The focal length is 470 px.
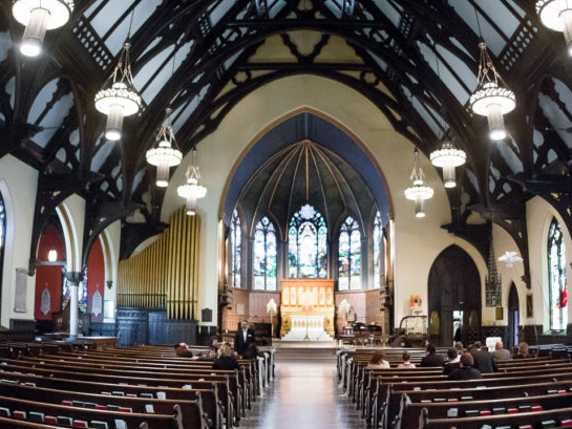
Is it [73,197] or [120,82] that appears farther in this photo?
[73,197]

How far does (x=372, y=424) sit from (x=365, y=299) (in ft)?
66.8

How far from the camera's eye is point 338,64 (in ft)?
70.4

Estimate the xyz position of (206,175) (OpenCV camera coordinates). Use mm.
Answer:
(-3730, -1708, 22861)

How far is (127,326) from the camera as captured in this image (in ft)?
70.7

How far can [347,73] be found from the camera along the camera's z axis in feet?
74.7

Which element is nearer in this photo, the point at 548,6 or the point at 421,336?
the point at 548,6

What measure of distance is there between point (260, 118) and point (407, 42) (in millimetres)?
7826

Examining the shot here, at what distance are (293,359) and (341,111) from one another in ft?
38.4

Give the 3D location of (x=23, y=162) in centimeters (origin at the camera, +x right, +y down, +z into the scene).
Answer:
(-844, -159, 1581)

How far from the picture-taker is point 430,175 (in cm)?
2225

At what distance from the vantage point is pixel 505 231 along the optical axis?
66.1 feet

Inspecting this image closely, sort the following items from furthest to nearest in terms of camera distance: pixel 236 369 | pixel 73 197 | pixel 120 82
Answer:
pixel 73 197 > pixel 120 82 > pixel 236 369

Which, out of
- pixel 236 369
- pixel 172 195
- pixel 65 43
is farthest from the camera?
pixel 172 195

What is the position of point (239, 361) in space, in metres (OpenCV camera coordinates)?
(-0.89, 2.90, 9.01)

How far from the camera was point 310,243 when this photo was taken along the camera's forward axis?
29267 millimetres

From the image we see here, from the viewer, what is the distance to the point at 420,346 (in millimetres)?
19829

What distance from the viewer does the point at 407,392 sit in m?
4.85

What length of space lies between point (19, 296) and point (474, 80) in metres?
16.6

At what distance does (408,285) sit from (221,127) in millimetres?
11478

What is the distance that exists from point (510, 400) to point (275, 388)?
7.28 meters

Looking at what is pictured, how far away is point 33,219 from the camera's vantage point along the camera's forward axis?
53.0 feet

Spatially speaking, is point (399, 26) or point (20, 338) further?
point (399, 26)
